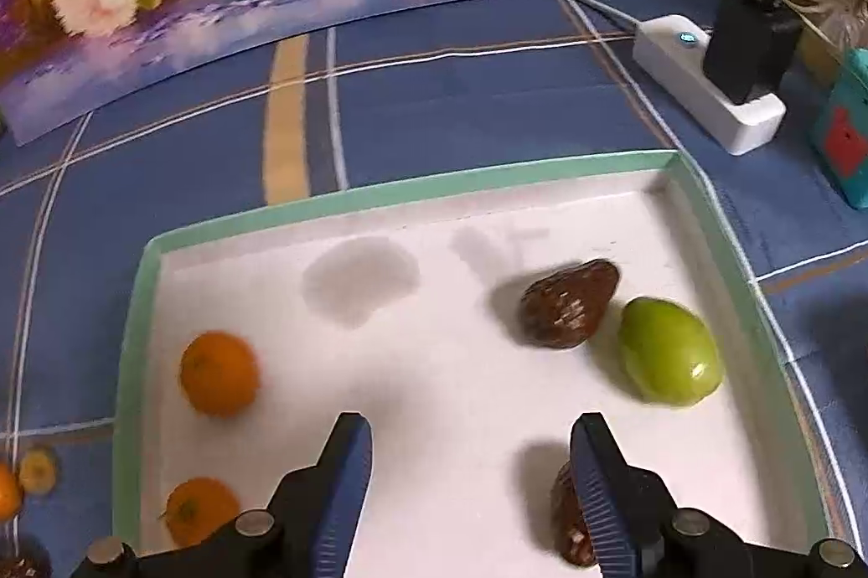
which one closer to camera, the power strip at (x=671, y=45) or the dark fruit at (x=564, y=306)?
The dark fruit

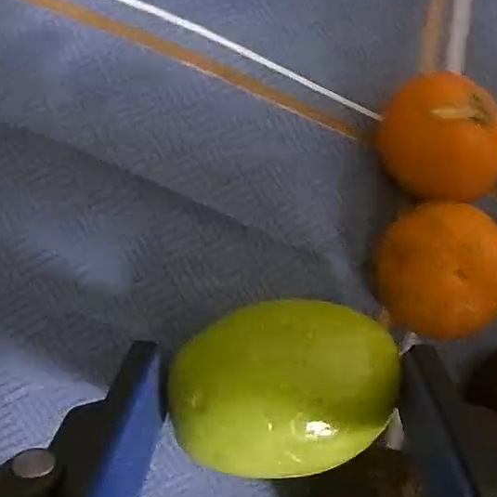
which one closer to camera, the green fruit at (x=284, y=386) or the mandarin at (x=444, y=265)?
The green fruit

